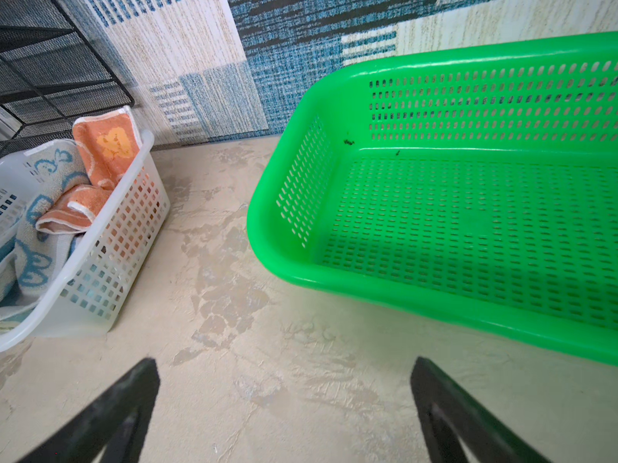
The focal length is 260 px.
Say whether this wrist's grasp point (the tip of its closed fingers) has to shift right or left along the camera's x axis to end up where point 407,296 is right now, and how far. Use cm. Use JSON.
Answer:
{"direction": "right", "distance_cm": 6.5}

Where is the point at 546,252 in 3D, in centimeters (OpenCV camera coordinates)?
(20.4, 1.6, 24.6)

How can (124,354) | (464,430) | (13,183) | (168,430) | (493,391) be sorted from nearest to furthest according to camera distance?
(464,430)
(493,391)
(168,430)
(124,354)
(13,183)

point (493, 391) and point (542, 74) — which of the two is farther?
point (542, 74)

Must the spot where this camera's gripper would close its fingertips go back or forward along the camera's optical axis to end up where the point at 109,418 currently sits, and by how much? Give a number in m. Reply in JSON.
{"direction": "back", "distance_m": 0.030}

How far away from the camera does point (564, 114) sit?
0.909ft

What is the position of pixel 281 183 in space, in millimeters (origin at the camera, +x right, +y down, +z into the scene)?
(-26, -42, 239)

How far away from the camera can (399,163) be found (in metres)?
0.336

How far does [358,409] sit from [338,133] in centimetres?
27.8

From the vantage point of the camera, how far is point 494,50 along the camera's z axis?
0.264 metres

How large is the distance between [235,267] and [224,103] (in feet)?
0.954

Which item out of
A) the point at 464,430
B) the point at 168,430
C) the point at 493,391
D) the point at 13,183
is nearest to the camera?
the point at 464,430

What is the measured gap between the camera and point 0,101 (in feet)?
1.278

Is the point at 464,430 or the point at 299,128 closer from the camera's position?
the point at 464,430

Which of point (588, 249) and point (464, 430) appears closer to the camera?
point (464, 430)

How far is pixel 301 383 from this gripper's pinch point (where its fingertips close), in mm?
156

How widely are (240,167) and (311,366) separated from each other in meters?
0.296

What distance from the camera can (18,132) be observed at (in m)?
0.501

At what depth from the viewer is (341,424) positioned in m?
0.211

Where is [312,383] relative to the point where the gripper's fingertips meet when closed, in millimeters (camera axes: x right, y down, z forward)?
(12, 74, 135)

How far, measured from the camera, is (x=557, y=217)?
26.1cm

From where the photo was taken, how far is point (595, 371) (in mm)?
204

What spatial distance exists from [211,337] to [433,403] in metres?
0.236

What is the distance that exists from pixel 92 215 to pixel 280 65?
0.314m

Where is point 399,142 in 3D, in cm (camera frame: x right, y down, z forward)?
(11.3, -10.6, 34.2)

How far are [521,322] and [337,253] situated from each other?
0.165 meters

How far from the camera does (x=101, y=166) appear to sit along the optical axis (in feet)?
1.084
